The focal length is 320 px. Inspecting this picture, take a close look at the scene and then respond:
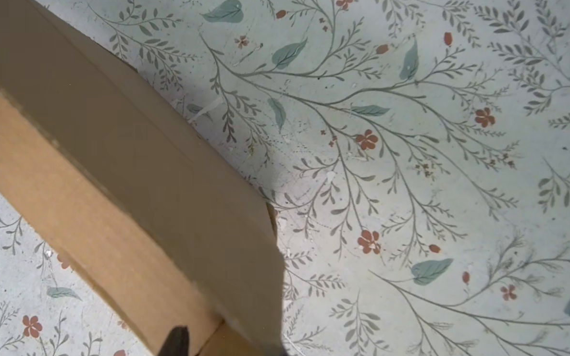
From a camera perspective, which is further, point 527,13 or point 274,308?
point 527,13

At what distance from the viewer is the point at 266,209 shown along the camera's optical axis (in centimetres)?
26.3

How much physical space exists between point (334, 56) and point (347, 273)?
0.162 m

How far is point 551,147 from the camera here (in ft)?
0.947

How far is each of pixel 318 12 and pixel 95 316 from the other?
30.1 cm

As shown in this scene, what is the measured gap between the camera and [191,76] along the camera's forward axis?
256mm

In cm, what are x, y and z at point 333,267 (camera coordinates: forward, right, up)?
(27.5, 3.6, -6.6)

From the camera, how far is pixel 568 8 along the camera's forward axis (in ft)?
0.936

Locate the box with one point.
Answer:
(78, 139)

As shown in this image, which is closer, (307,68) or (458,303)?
(307,68)

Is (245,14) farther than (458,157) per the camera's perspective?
No

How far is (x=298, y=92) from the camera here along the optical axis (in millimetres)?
266

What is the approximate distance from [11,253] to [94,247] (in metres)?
0.220

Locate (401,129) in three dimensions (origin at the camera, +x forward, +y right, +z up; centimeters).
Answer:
(27.6, 8.9, 3.7)

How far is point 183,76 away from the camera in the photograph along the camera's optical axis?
10.04 inches

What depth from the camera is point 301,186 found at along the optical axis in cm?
26.9

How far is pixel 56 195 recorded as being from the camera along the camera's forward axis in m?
0.106

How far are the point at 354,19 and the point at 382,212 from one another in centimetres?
14.5
